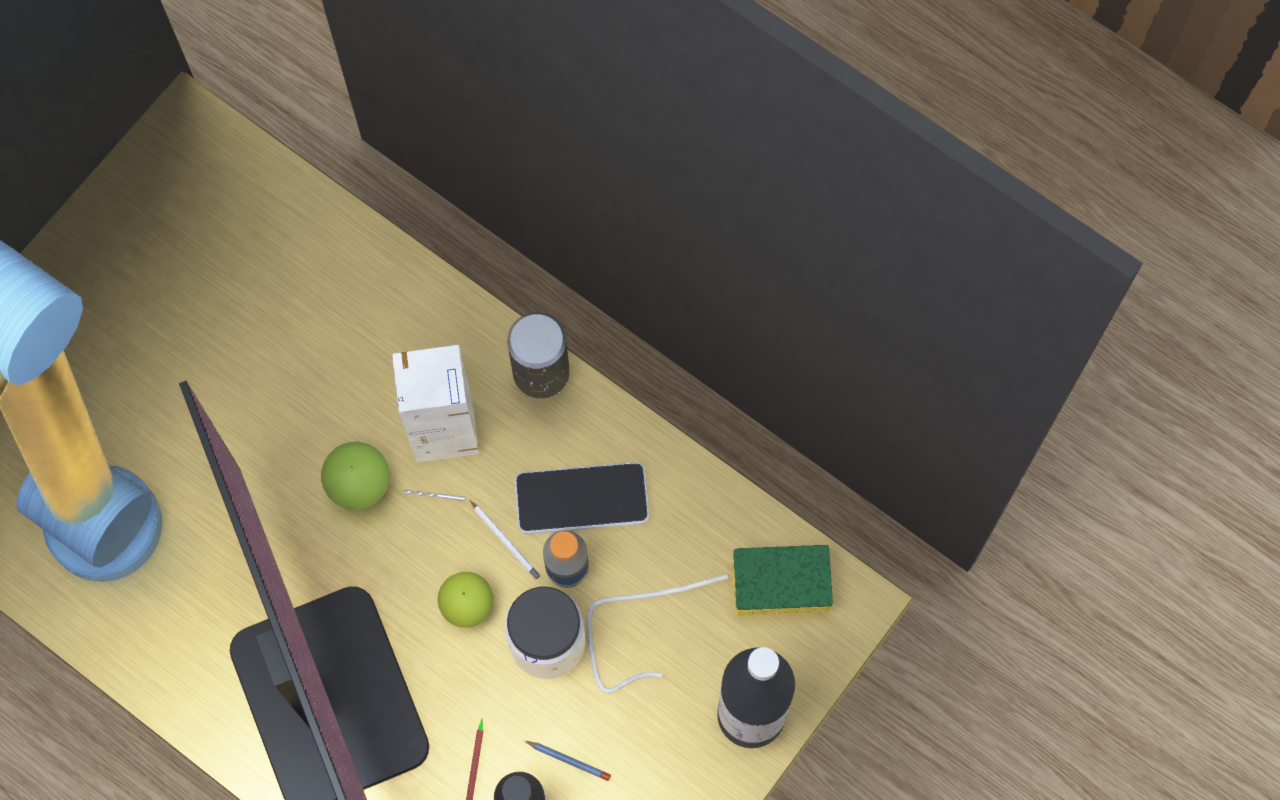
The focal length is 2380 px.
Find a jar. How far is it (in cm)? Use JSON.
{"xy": [545, 632], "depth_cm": 256.6}
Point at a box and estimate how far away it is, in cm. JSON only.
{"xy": [435, 403], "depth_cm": 254.8}
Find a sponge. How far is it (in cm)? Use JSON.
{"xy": [782, 580], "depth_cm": 265.9}
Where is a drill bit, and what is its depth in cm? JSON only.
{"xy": [436, 495], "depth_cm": 272.0}
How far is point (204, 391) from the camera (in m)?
2.76
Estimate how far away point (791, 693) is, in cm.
246.2
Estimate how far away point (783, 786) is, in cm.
330.5
